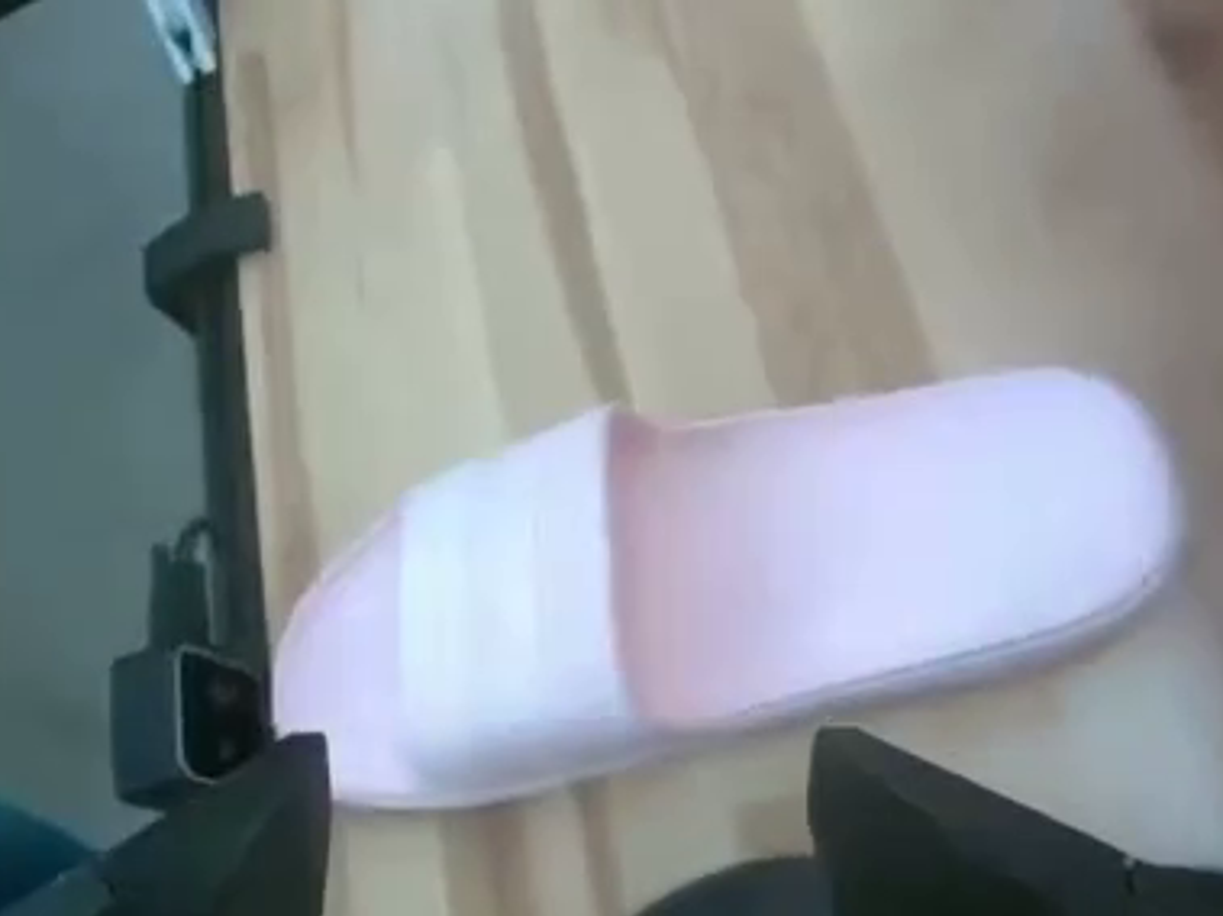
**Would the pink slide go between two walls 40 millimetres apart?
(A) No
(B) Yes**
A

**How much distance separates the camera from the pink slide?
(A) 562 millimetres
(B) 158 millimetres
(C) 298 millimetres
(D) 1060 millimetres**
C

